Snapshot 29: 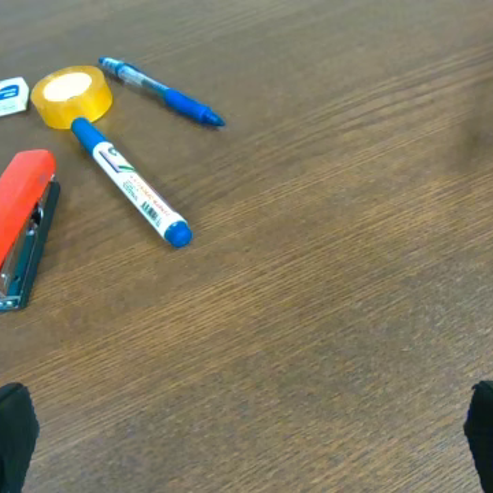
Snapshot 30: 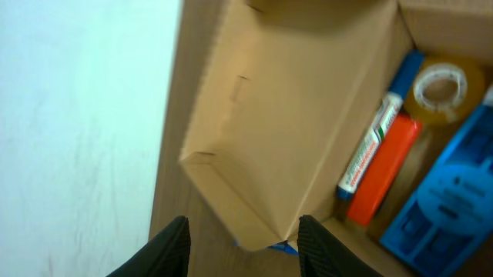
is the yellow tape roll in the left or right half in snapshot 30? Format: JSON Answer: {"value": "right"}
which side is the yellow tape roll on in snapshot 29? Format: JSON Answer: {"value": "left"}
